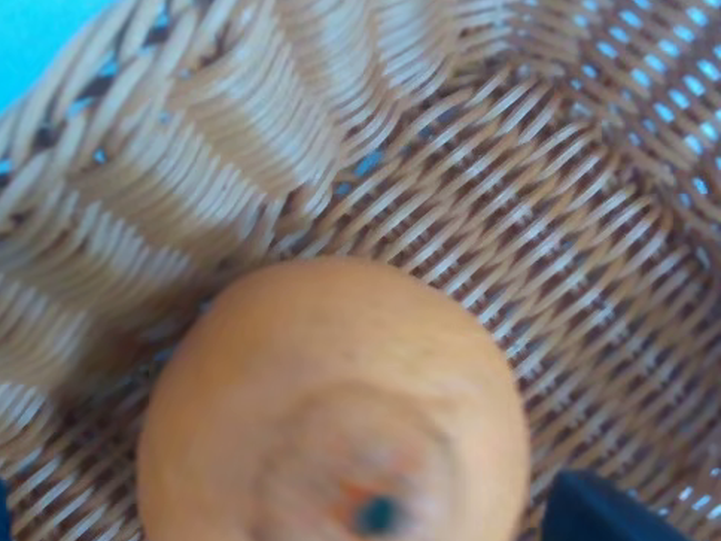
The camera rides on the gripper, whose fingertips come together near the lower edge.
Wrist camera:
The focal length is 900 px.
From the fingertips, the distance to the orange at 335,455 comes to 0.031 m.
